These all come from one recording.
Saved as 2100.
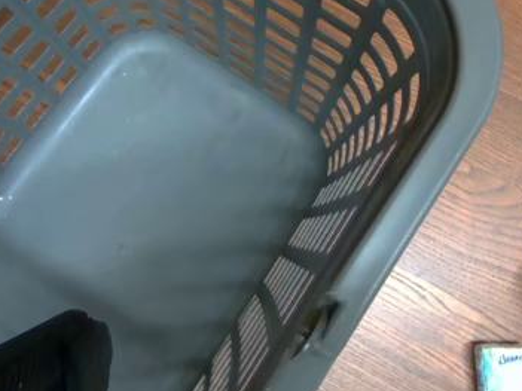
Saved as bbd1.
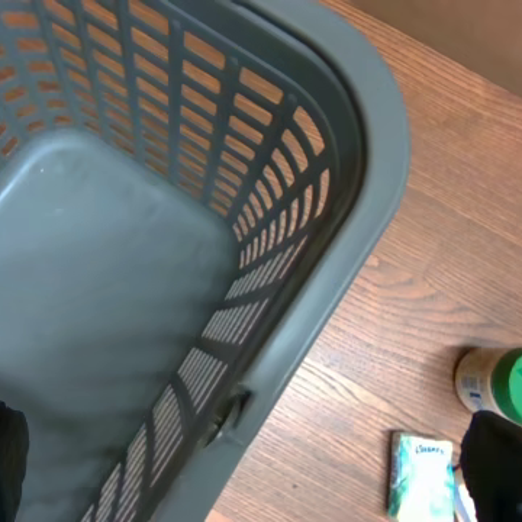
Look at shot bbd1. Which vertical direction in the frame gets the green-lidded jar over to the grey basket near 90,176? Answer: up
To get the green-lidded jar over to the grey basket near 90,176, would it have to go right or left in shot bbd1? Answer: left
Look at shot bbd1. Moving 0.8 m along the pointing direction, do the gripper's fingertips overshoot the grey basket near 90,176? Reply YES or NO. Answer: YES.
